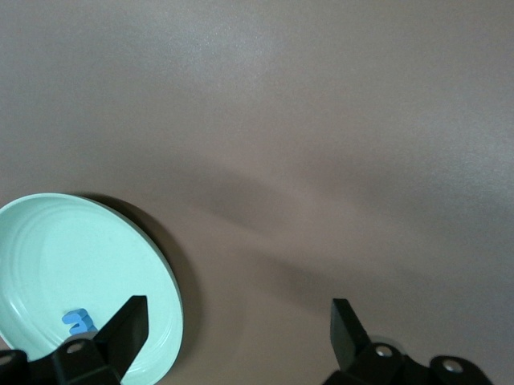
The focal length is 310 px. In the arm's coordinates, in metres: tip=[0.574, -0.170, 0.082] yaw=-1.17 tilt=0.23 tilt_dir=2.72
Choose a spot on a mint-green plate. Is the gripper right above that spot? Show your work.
Mint-green plate: at (74, 254)
Where the gripper would land: (265, 247)
Offset right in the image: about -0.178 m
Offset up in the image: about -0.018 m
Image right, in the arm's axes = (cos(yaw), sin(yaw)) = (cos(-1.17), sin(-1.17)) = (0.390, -0.921)
Image up, in the arm's axes = (-sin(yaw), cos(yaw)) = (0.921, 0.390)
Move = offset right * image right + offset up * image up = -0.178 * (0.390, -0.921) + (-0.018) * (0.921, 0.390) = (-0.086, 0.157) m
Goal = tip + move = (0.574, -0.170) + (-0.086, 0.157) = (0.488, -0.013) m
Distance to move = sqrt((-0.086)^2 + 0.157^2) = 0.179 m
Lined up (within 0.02 m)? 0.179 >= 0.02, so no
